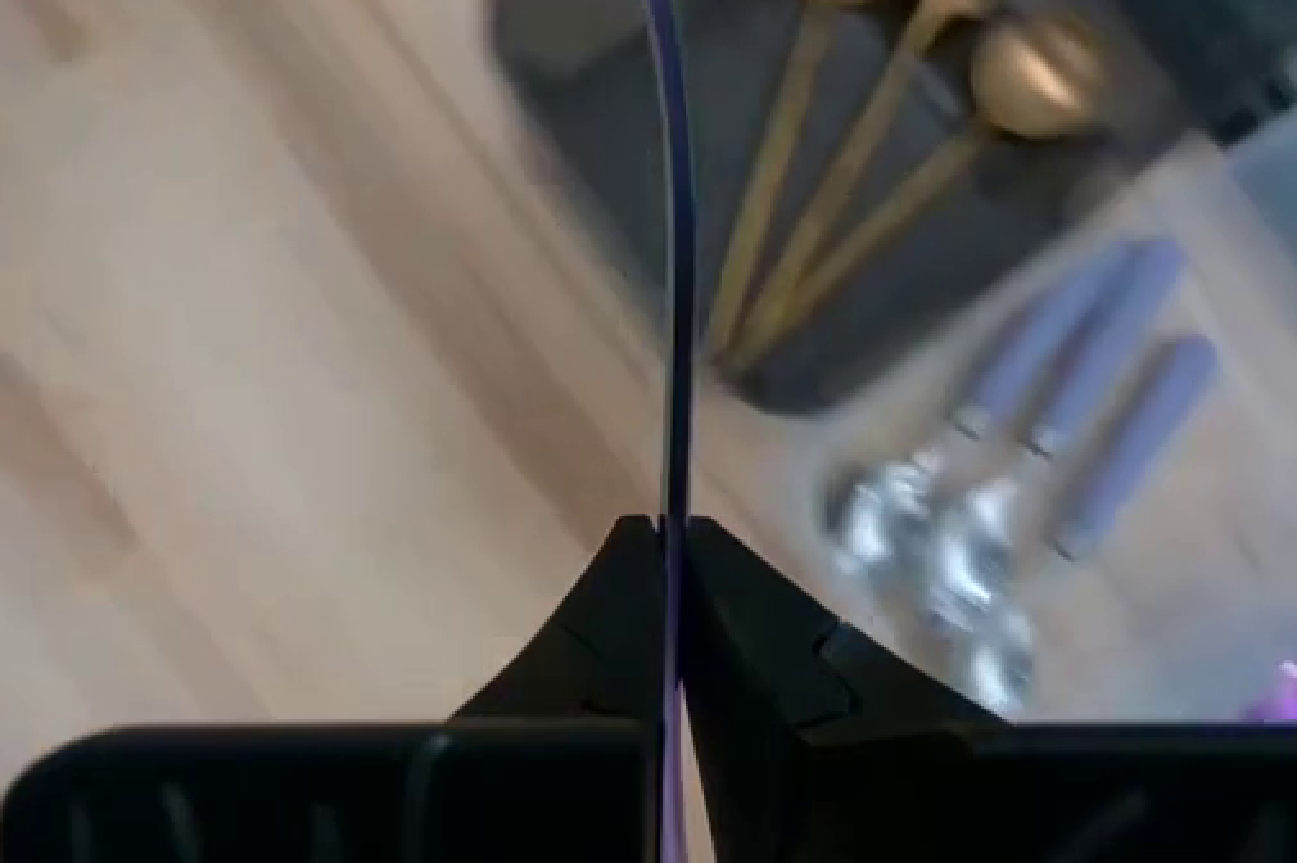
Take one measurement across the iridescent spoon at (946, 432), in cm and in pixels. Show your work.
Real span ~ 14.0 cm
Endpoints: (841, 562), (1090, 257)
Span in the image = sqrt((1090 - 841)**2 + (562 - 257)**2) = 394 px
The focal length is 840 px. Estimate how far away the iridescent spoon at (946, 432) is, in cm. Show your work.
Distance = focal length * real span / span in the image = 840 * 14.0 / 394 = 29.8 cm
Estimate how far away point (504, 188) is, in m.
0.28
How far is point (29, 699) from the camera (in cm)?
25.7
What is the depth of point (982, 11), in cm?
28.4
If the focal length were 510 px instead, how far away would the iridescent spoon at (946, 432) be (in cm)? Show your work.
Distance = focal length * real span / span in the image = 510 * 14.0 / 394 = 18.1 cm
